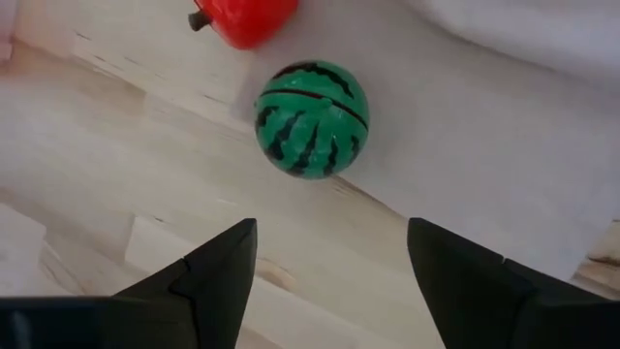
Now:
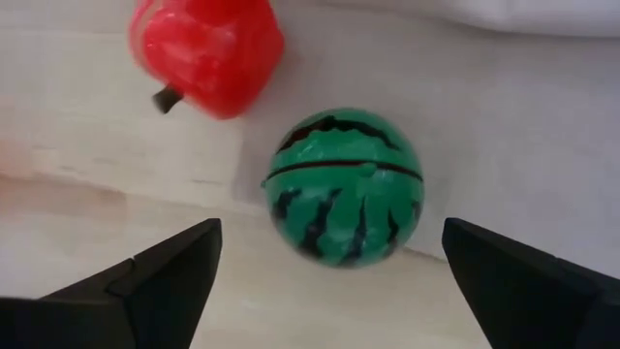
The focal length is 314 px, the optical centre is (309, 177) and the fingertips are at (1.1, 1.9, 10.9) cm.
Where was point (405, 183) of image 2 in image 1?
[350, 121]
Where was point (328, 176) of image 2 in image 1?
[299, 101]
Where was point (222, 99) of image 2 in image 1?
[241, 32]
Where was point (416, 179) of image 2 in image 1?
[359, 121]
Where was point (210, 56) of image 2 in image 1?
out of view
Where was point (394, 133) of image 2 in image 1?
[353, 85]
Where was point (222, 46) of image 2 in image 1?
out of view
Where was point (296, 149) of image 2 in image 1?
[285, 81]
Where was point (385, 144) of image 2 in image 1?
[343, 90]
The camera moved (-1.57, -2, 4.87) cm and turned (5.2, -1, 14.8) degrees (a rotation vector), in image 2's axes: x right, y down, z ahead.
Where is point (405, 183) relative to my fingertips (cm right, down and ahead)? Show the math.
In image 1: (350, 121)
Lens distortion: small
Corrected for the turn = (350, 121) rotated by (-5.2, 1, -14.8) degrees = (343, 140)
Disparity in x = 343 - 405 = -62 px
Pixels from centre = 343 - 309 = 34 px
Depth = (focal length * move right - pixels from centre * move ahead) / disparity = (314 * (-1.57) - 34 * 4.87) / (-62) = (-492.98 - 165.58) / (-62) = -658.56 / (-62) = 10.6 cm
Right of the camera = (x - centre x) * depth / focal length = (405 - 309) * 10.6 / 314 = 3.2 cm
Down from the camera = (y - centre y) * depth / focal length = (183 - 177) * 10.6 / 314 = 0.2 cm
Offset = (right, down, depth) - fingertips = (3.2, 0.2, 10.6) - (1.1, 1.9, 10.9) = (2.1, -1.7, -0.3) cm
Would closing now pinch that exact spot? maybe
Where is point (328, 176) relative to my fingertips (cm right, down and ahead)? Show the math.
In image 1: (299, 101)
Lens distortion: small
Corrected for the turn = (299, 101) rotated by (-5.2, 1, -14.8) degrees = (289, 135)
Disparity in y = 135 - 176 = -41 px
Pixels from centre = 135 - 177 = -42 px
Depth = (focal length * move down - pixels from centre * move ahead) / disparity = (314 * (-2) - (-42) * 4.87) / (-41) = (-628 - (-204.54)) / (-41) = -423.46 / (-41) = 10.3 cm
Right of the camera = (x - centre x) * depth / focal length = (328 - 309) * 10.3 / 314 = 0.6 cm
Down from the camera = (y - centre y) * depth / focal length = (176 - 177) * 10.3 / 314 = 0.0 cm
Offset = (right, down, depth) - fingertips = (0.6, 0.0, 10.3) - (1.1, 1.9, 10.9) = (-0.5, -1.9, -0.6) cm
Would closing now pinch that exact spot? no
